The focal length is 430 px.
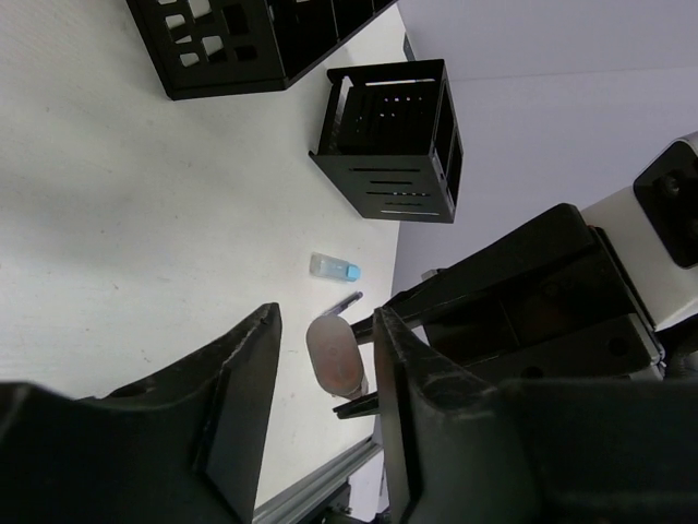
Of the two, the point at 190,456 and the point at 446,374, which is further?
the point at 446,374

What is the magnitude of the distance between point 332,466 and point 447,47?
0.735 metres

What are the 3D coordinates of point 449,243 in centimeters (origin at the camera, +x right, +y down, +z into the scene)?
(21.1, -4.3, 82.9)

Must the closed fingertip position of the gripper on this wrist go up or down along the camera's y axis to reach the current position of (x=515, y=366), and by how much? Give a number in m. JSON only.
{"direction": "down", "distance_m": 0.024}

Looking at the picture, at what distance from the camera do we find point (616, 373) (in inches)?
6.35

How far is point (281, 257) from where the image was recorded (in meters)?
0.427

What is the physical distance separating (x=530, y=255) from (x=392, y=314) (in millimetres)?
84

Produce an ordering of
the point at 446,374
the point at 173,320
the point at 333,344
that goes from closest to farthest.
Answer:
the point at 446,374
the point at 333,344
the point at 173,320

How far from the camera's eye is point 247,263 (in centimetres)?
37.5

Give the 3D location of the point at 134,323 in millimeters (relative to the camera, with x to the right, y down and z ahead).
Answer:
(-131, 36, 270)

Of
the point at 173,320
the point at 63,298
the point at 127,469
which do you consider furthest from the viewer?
the point at 173,320

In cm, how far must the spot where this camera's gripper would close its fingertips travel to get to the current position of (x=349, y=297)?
44.8

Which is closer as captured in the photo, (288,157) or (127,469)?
(127,469)

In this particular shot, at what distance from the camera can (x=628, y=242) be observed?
0.181 meters

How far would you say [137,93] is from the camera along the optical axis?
0.843ft

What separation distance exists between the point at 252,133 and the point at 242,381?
310 mm

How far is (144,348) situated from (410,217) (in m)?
0.395

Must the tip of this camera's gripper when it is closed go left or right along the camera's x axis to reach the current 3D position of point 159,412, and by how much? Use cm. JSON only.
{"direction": "left", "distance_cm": 1.7}

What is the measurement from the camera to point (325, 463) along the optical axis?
580mm

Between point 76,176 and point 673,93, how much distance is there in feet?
2.966

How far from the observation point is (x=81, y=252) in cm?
23.3

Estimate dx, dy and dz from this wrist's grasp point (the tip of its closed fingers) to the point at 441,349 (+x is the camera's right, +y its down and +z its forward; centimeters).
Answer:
(5.8, 2.7, 7.4)

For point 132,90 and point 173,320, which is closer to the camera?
point 132,90

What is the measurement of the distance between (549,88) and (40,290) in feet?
2.880

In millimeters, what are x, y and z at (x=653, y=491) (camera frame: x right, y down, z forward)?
(22, 16, 29)

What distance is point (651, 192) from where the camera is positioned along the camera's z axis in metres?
0.174

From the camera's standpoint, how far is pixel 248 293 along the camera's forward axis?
381mm
